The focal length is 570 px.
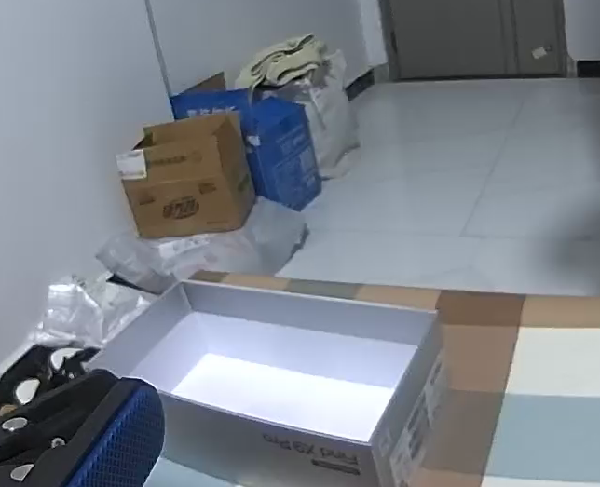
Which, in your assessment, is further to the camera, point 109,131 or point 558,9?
point 558,9

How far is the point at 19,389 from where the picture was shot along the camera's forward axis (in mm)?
1023

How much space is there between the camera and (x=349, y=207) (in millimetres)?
1538

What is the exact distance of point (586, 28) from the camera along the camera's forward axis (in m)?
2.09

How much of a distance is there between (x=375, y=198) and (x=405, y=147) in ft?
1.23

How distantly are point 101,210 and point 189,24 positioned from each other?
0.59 metres

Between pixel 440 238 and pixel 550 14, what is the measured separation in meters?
1.47

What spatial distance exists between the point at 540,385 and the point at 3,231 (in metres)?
1.07

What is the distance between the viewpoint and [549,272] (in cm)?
108.2

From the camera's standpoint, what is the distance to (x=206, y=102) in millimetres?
1434

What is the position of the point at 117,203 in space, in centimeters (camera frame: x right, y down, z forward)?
(-43.9, -9.1, 132.7)

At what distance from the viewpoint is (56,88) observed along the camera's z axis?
1.14 m

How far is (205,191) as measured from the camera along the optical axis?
48.48 inches

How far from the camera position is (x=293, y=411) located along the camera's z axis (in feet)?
1.09

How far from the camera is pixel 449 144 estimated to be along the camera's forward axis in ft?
5.84

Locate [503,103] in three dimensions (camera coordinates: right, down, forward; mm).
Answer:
(769, -537, 2053)

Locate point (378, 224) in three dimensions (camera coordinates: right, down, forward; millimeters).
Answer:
(196, -46, 1421)

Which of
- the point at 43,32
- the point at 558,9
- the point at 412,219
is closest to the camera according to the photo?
the point at 43,32

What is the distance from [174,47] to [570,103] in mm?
1427

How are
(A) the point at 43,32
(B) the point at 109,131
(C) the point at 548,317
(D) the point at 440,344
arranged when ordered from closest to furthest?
(D) the point at 440,344
(C) the point at 548,317
(A) the point at 43,32
(B) the point at 109,131

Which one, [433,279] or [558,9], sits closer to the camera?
[433,279]

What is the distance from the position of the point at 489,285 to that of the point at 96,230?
0.87 m

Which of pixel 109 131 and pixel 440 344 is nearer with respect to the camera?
pixel 440 344
